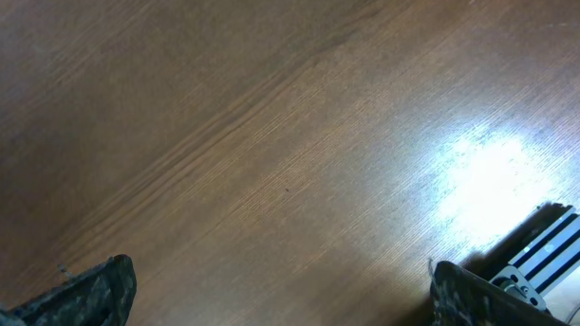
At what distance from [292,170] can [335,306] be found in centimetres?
17.3

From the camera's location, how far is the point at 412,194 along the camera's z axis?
374 millimetres

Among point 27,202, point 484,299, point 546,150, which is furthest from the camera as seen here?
point 546,150

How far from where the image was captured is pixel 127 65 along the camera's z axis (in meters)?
0.358

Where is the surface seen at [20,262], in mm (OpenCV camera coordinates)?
(-318, 118, 357)

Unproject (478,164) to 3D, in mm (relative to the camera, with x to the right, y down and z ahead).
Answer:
(231, 2, 377)

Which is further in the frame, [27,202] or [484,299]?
[27,202]

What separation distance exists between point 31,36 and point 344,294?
1.577 feet

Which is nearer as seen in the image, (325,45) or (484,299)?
(484,299)

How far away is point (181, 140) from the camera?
0.361 metres

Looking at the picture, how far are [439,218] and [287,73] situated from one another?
0.833 ft

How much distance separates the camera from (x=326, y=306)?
371 millimetres

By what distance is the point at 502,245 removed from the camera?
0.380m

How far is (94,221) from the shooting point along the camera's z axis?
1.178ft

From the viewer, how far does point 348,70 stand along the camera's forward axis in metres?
0.368

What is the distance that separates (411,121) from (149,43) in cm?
32.6

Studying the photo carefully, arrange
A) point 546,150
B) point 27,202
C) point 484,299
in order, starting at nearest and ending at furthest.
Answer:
point 484,299, point 27,202, point 546,150

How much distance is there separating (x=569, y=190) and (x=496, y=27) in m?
0.222

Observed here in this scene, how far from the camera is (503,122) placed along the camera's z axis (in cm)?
37.7

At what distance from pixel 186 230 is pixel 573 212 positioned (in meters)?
0.460

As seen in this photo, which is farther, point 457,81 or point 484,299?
point 457,81

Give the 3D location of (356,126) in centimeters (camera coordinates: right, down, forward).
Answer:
(7.9, -4.4, 36.9)

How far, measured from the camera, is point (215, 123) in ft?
1.189
